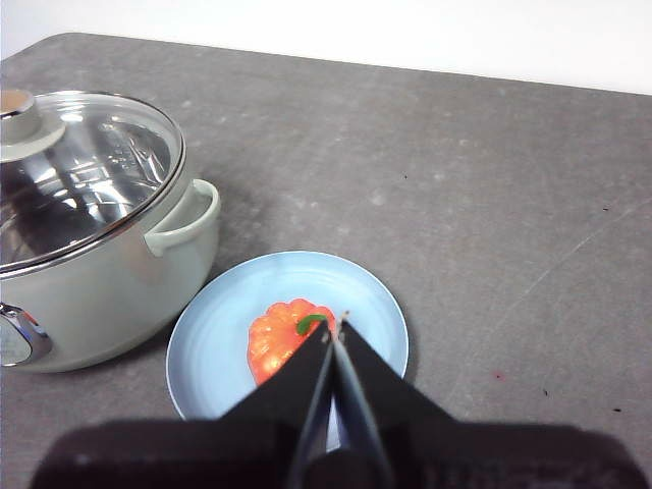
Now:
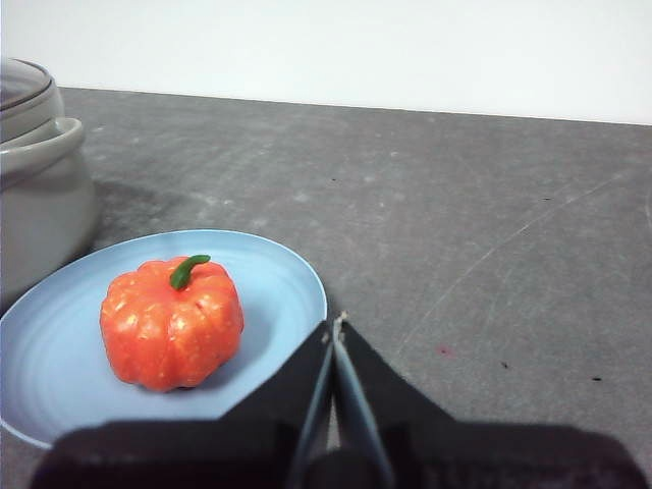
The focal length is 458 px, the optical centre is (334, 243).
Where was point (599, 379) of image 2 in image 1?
[619, 410]
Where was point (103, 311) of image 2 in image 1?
[251, 351]
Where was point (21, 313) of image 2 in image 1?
[181, 331]
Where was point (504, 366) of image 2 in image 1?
[545, 393]
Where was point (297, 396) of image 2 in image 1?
on the gripper
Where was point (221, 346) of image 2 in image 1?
hidden
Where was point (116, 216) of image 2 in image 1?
[224, 219]
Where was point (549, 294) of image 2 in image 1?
[592, 324]
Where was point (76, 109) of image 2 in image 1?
[159, 74]
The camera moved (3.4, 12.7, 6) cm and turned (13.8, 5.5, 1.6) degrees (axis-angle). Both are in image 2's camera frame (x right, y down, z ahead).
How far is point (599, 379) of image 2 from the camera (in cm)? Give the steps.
Same point in image 1: (619, 410)
Lens distortion: small
Corrected for the turn = (619, 410) rotated by (-13.8, -5.5, -1.6) degrees = (598, 527)
Shift in y = 527 - 379 = 148 px
Pixels from centre = 527 - 243 = 284 px
Depth = (focal length * move down - pixels from centre * move ahead) / shift = (458 * 12.7 - 284 * 6) / 148 = (5816.6 - 1704) / 148 = 4112.6 / 148 = 27.8 cm
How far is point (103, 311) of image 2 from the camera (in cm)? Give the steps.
Same point in image 1: (251, 351)
Lens distortion: small
Corrected for the turn = (251, 351) rotated by (-13.8, -5.5, -1.6) degrees = (199, 485)
Shift in y = 485 - 311 = 174 px
Pixels from centre = 485 - 243 = 242 px
Depth = (focal length * move down - pixels from centre * move ahead) / shift = (458 * 12.7 - 242 * 6) / 174 = (5816.6 - 1452) / 174 = 4364.6 / 174 = 25.1 cm
